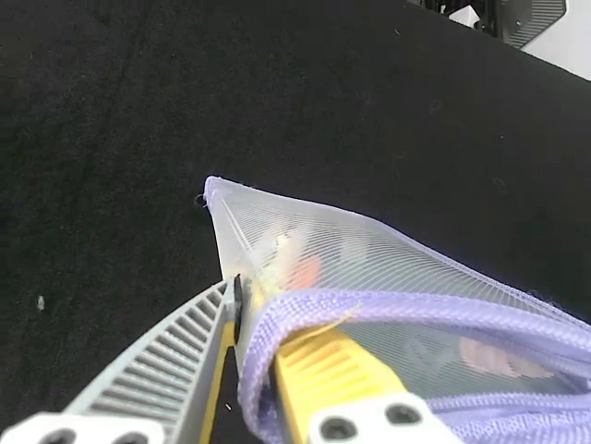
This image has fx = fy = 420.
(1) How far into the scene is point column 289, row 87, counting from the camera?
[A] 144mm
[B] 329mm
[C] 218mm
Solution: B
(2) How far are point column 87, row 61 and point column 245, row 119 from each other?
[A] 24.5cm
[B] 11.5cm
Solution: B
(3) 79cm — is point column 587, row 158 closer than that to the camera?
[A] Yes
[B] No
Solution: A
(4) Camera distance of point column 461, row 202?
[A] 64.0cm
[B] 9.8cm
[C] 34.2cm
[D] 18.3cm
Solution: C
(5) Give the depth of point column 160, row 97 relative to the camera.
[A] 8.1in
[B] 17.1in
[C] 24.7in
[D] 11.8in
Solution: D
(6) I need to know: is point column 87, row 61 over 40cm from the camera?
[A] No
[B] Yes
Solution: A
